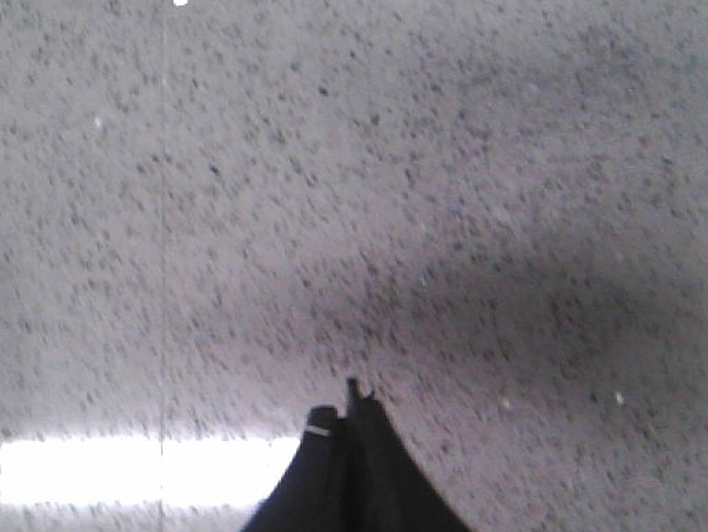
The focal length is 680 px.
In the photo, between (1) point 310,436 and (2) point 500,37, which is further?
(2) point 500,37

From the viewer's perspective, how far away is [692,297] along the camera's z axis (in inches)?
9.77

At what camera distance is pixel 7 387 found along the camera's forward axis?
245mm

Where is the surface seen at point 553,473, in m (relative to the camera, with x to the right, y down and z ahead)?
(0.071, 0.074, 0.244)

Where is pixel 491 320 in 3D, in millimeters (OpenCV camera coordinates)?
(50, 20, 247)

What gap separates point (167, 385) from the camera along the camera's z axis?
0.246 metres

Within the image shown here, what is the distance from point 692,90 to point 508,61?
6.7 cm

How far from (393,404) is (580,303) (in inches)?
3.02

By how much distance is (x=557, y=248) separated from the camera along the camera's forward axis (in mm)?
249

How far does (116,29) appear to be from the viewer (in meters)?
0.254

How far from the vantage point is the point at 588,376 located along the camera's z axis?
24.6 cm

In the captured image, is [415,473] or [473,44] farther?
[473,44]

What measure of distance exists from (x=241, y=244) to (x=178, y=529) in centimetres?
10.5

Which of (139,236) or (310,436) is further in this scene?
(139,236)

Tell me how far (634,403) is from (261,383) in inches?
5.27

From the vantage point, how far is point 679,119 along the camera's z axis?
252 millimetres

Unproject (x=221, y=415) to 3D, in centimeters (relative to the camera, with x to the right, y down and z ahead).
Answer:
(-4.8, 5.4, 24.5)

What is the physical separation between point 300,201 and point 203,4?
0.083 metres

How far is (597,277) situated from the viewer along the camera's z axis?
0.815ft

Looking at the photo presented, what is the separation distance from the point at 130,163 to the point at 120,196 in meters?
0.013

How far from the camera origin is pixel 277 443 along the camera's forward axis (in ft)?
0.801
